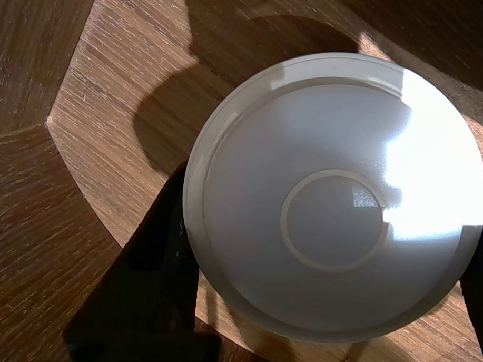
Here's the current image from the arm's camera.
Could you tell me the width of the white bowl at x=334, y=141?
6.8 cm.

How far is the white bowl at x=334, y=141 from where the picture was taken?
7.2 cm.

